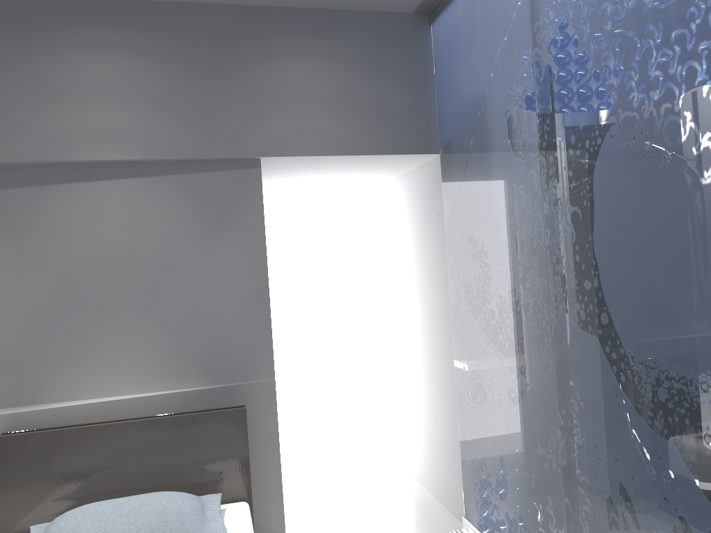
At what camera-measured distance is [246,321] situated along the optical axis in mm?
3025

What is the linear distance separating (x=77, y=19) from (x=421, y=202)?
200 centimetres

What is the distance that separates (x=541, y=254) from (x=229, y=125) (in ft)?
5.27

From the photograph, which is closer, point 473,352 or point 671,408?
point 671,408

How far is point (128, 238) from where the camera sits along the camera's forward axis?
2.91 m

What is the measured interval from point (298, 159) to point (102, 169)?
0.94 m

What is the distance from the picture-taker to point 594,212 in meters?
1.95

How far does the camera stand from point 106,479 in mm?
2648

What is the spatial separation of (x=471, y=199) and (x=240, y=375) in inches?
55.2

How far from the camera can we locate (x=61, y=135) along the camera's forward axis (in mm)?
2792

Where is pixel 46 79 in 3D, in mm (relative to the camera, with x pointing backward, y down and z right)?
(-2781, -845, -1394)

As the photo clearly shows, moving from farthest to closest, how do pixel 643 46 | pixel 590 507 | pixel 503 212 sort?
pixel 503 212 → pixel 590 507 → pixel 643 46

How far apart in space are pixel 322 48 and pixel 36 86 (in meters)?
1.35

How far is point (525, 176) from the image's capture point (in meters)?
2.40

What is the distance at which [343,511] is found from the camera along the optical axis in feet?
11.9

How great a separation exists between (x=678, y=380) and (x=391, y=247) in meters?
2.76

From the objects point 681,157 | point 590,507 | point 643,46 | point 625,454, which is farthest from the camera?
point 590,507

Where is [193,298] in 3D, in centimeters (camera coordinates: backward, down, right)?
(-297, 15, -78)

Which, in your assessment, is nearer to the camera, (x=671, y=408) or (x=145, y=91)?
(x=671, y=408)

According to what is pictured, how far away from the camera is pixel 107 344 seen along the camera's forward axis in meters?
2.88

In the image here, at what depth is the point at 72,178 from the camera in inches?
112

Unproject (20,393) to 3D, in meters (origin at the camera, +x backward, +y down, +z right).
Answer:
(-2.79, 0.58, -1.52)

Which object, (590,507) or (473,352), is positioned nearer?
(590,507)
